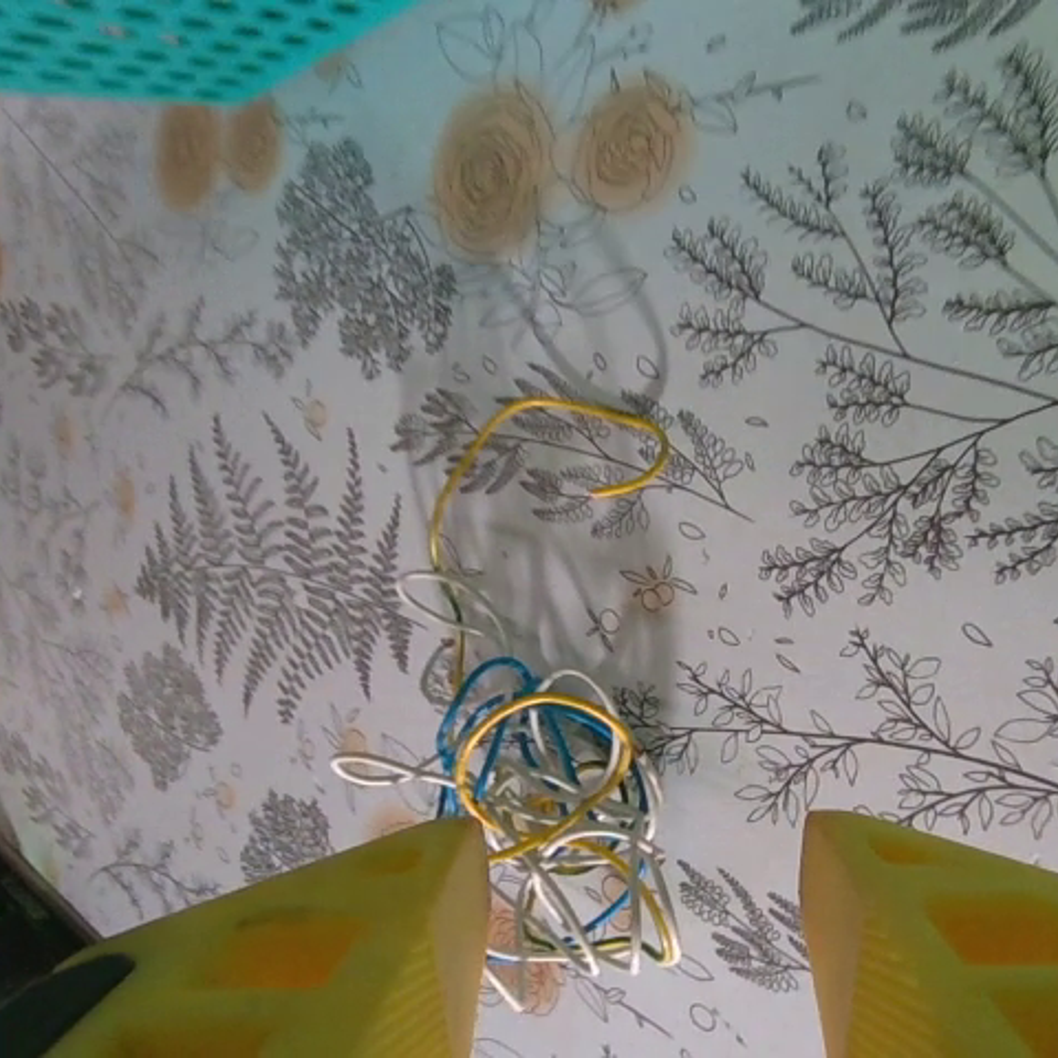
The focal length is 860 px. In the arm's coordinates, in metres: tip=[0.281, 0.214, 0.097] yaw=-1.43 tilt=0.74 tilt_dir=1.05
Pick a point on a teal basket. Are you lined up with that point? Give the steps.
Teal basket: pixel (102, 49)
Spot straight below the gripper: (900, 711)
Offset right in the image ≈ -0.161 m
Offset up in the image ≈ 0.148 m
Image right, in the arm's axes = (cos(yaw), sin(yaw)) = (cos(-1.43), sin(-1.43)) = (0.140, -0.990)
Image up, in the arm's axes = (-sin(yaw), cos(yaw)) = (0.990, 0.140)
Move = offset right × image right + offset up × image up = -0.161 × (0.140, -0.990) + 0.148 × (0.990, 0.140) = (0.124, 0.180) m
Goal = tip + move = (0.281, 0.214) + (0.124, 0.180) = (0.405, 0.394) m
Distance to move = √(0.124² + 0.180²) = 0.219 m
Lined up (within 0.02 m)? 0.219 ≥ 0.02, so no
